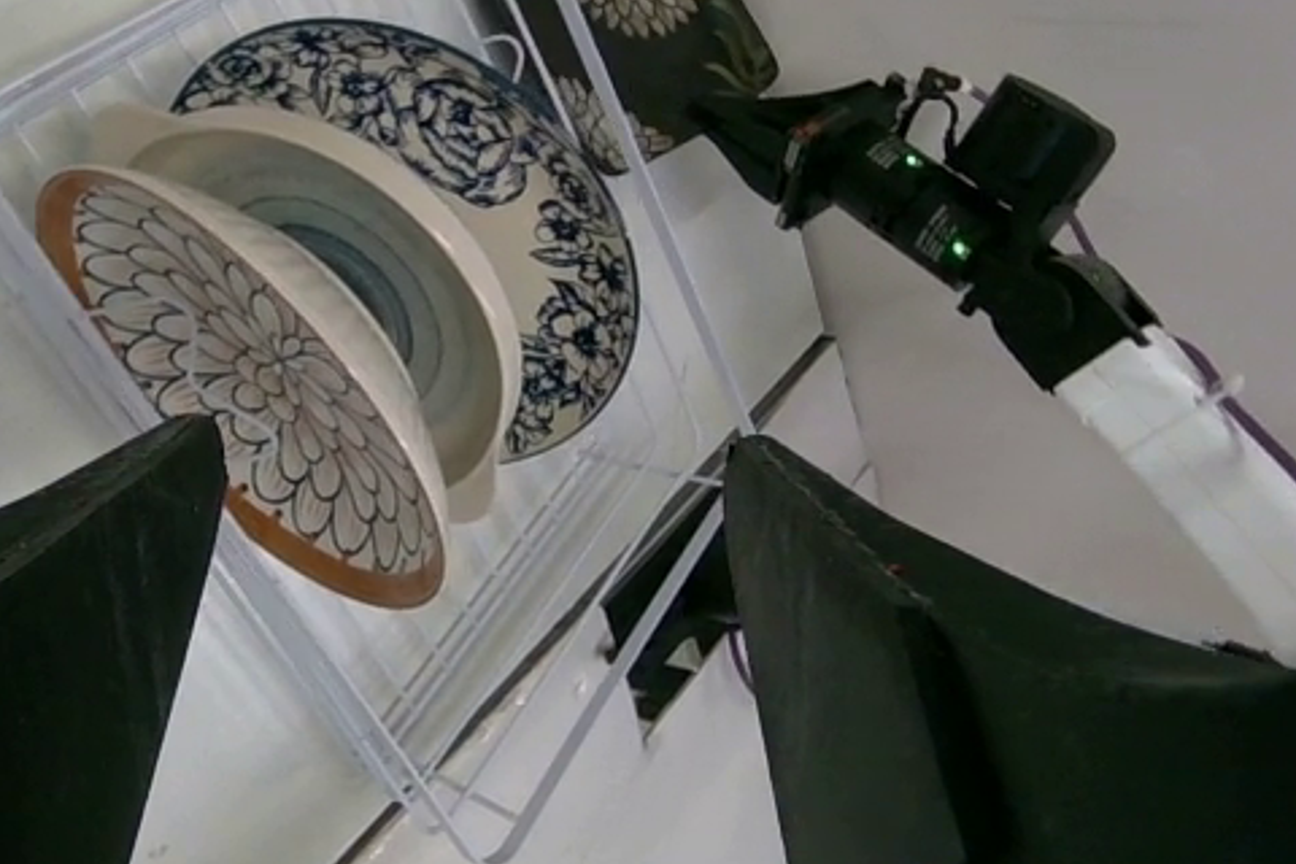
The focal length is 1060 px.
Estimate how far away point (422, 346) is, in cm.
42.5
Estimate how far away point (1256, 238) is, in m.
0.731
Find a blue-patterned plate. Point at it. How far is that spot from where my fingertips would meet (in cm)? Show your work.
Where the fingertips would meet: pixel (467, 444), depth ≈ 14.9 cm
Blue-patterned plate: pixel (387, 85), depth ≈ 40.8 cm
Ahead = object depth − fingertip depth = 40.8 − 14.9 = 25.9 cm
Right of the fingertips ≈ -4.1 cm
Down from the fingertips ≈ -10.9 cm
Total distance = √(ahead² + right² + down²) = √(25.9² + (-4.1)² + (-10.9)²) = 28.4 cm
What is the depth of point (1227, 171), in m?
0.726
